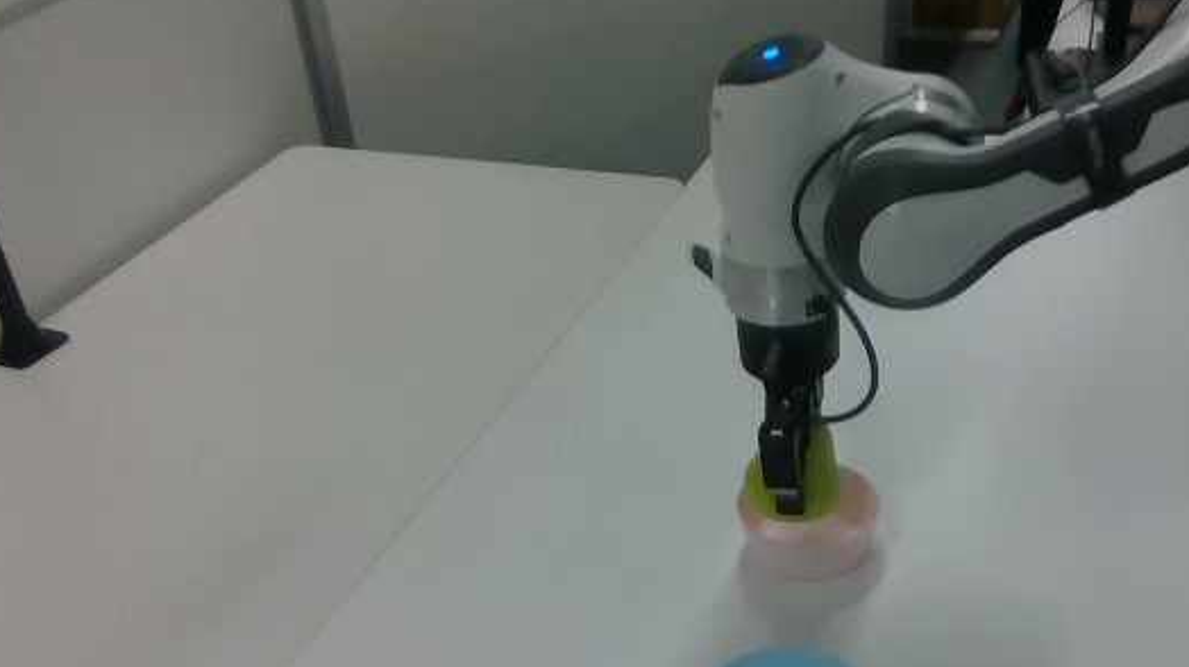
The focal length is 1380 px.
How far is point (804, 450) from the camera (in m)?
1.025
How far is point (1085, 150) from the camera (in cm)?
77.5
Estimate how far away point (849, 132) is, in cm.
88.2
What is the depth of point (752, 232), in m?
0.913
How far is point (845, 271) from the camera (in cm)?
83.7
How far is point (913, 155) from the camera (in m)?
0.803
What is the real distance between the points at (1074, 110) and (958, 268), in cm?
10.7
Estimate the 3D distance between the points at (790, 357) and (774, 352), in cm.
1.2
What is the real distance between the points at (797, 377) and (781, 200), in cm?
14.3
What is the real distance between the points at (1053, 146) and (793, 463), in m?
0.307
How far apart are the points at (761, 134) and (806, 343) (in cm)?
16.2
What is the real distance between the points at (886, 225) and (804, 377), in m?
0.202
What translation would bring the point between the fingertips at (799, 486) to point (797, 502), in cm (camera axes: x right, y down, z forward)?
-0.6, 1.2, -4.1
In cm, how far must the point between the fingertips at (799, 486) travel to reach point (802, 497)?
4.3
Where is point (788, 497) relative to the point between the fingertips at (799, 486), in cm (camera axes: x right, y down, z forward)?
-1.4, 0.9, -4.8
